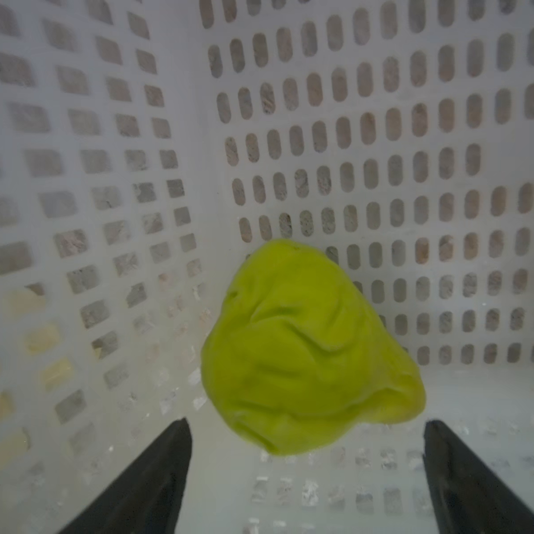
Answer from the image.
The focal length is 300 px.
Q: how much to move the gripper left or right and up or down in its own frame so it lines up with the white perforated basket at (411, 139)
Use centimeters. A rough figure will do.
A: 4 cm right, then 8 cm up
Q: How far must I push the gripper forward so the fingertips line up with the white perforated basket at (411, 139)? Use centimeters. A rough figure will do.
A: 6 cm
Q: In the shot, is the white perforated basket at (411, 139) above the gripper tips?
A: yes
